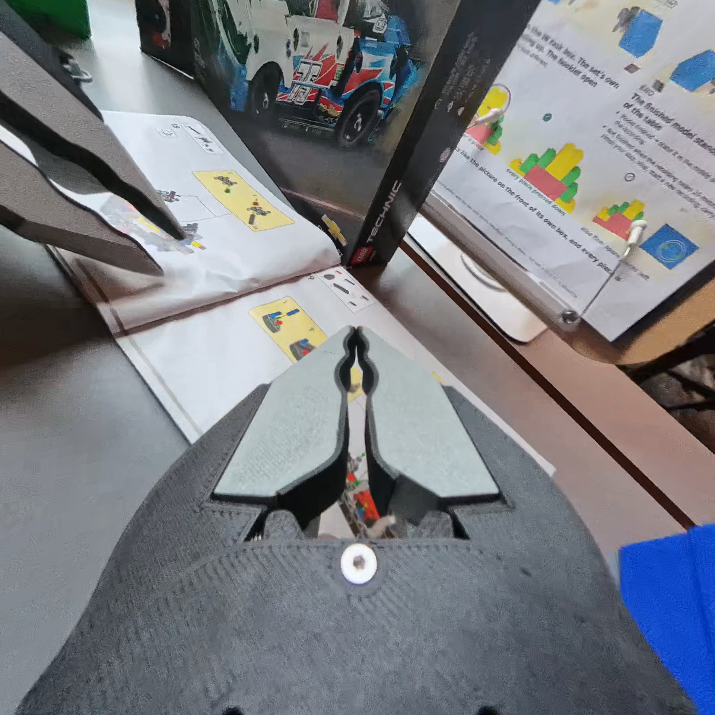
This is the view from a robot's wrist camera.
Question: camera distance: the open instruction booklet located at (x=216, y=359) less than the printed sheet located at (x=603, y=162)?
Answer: Yep

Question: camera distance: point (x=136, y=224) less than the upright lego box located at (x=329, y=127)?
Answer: Yep

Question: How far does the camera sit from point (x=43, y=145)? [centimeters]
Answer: 15.1 centimeters

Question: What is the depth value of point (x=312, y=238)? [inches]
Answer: 11.0 inches

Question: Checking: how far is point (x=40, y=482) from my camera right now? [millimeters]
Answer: 132 millimeters

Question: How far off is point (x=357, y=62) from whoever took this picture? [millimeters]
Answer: 220 millimeters

